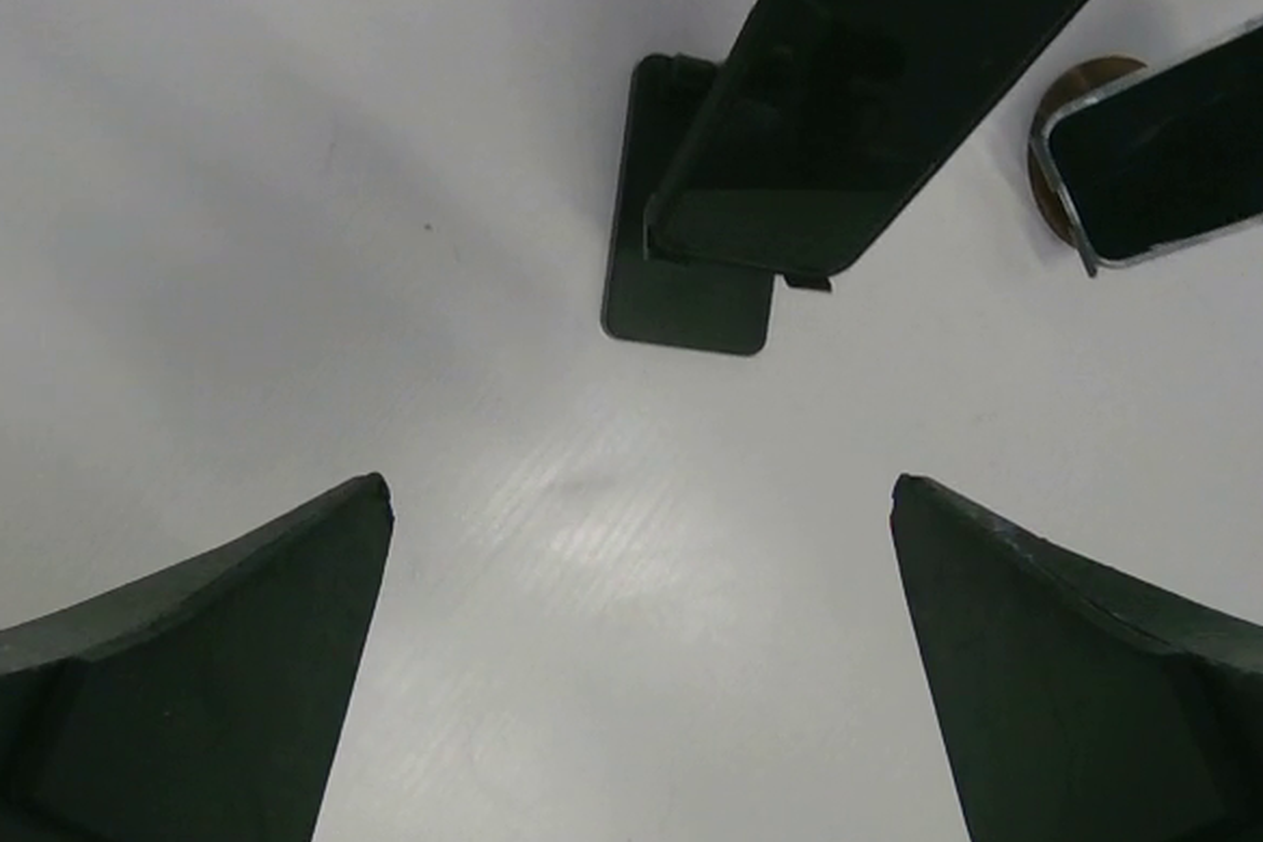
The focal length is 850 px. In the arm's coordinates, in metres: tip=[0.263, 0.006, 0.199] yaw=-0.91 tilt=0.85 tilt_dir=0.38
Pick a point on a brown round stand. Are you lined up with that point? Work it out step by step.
Brown round stand: pixel (1048, 206)
Going straight down, the gripper lands at: (496, 405)
Offset right in the image ≈ 0.256 m
Offset up in the image ≈ 0.088 m
Image right, in the arm's axes = (cos(yaw), sin(yaw)) = (cos(-0.91), sin(-0.91)) = (0.614, -0.790)
Image up, in the arm's axes = (-sin(yaw), cos(yaw)) = (0.790, 0.614)
Move = offset right · image right + offset up · image up = 0.256 · (0.614, -0.790) + 0.088 · (0.790, 0.614) = (0.227, -0.148) m
Goal = tip + move = (0.263, 0.006) + (0.227, -0.148) = (0.490, -0.142) m
Length of the move = √(0.227² + (-0.148)²) = 0.271 m
Lined up (within 0.02 m)? 0.271 ≥ 0.02, so no
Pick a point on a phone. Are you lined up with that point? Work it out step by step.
Phone: pixel (1188, 152)
Going straight down, the gripper lands at: (496, 405)
Offset right in the image ≈ 0.268 m
Offset up in the image ≈ 0.102 m
Image right, in the arm's axes = (cos(yaw), sin(yaw)) = (cos(-0.91), sin(-0.91)) = (0.614, -0.790)
Image up, in the arm's axes = (-sin(yaw), cos(yaw)) = (0.790, 0.614)
Move = offset right · image right + offset up · image up = 0.268 · (0.614, -0.790) + 0.102 · (0.790, 0.614) = (0.245, -0.149) m
Goal = tip + move = (0.263, 0.006) + (0.245, -0.149) = (0.508, -0.143) m
Length of the move = √(0.245² + (-0.149)²) = 0.287 m
Lined up (within 0.02 m)? 0.287 ≥ 0.02, so no
